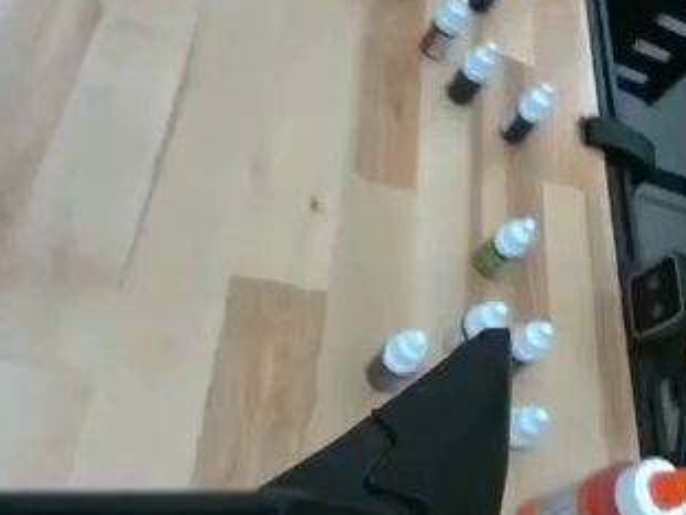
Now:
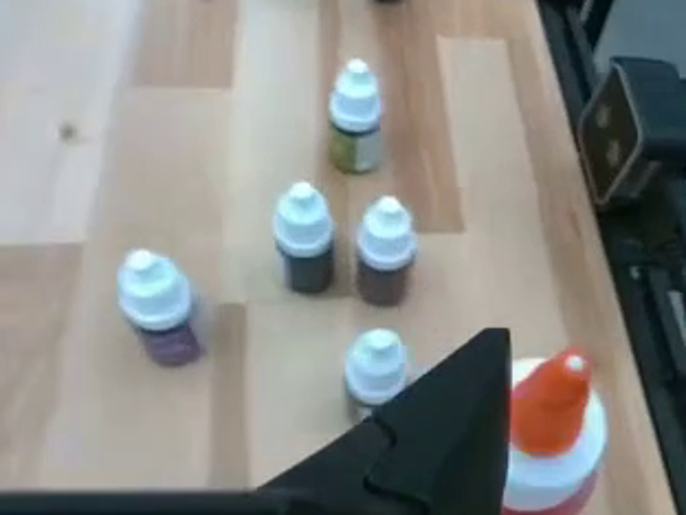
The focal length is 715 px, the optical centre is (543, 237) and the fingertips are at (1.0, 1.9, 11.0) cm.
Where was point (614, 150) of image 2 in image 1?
[658, 309]
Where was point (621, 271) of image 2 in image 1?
[638, 384]
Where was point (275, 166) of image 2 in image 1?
[441, 259]
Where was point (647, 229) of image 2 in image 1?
[665, 364]
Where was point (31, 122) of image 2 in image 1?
[291, 191]
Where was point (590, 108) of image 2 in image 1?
[643, 272]
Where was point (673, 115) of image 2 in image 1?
out of view
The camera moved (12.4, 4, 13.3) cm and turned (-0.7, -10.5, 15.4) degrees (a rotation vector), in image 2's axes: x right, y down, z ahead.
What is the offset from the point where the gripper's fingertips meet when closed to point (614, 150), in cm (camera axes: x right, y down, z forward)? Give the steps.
In image 1: (658, 309)
Lens distortion: small
With the camera's turn undone = (658, 309) rotated by (0.7, 10.5, -15.4) degrees = (811, 251)
Shift in x = 811 − 614 = 197 px
Pixels from centre = 811 − 543 = 268 px
Depth = (focal length × move right − pixels from centre × move ahead) / shift = (715 × 12.4 − 268 × 13.3) / 197 = (8866 − 3564.4) / 197 = 5301.6 / 197 = 26.9 cm
Right of the camera = (x − centre x) × depth / focal length = (614 − 543) × 26.9 / 715 = 2.7 cm
Down from the camera = (y − centre y) × depth / focal length = (150 − 237) × 26.9 / 715 = -3.3 cm
Offset = (right, down, depth) − fingertips = (2.7, -3.3, 26.9) − (1.0, 1.9, 11.0) = (1.7, -5.2, 15.9) cm
Would closing now pinch that exact spot? no
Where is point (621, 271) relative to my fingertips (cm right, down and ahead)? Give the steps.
In image 1: (638, 384)
Lens distortion: small
With the camera's turn undone = (638, 384) rotated by (0.7, 10.5, -15.4) degrees = (811, 332)
Shift in x = 811 − 621 = 190 px
Pixels from centre = 811 − 543 = 268 px
Depth = (focal length × move right − pixels from centre × move ahead) / shift = (715 × 12.4 − 268 × 13.3) / 190 = (8866 − 3564.4) / 190 = 5301.6 / 190 = 27.9 cm
Right of the camera = (x − centre x) × depth / focal length = (621 − 543) × 27.9 / 715 = 3.0 cm
Down from the camera = (y − centre y) × depth / focal length = (271 − 237) × 27.9 / 715 = 1.3 cm
Offset = (right, down, depth) − fingertips = (3.0, 1.3, 27.9) − (1.0, 1.9, 11.0) = (2.0, -0.6, 16.9) cm
Would closing now pinch that exact spot? no
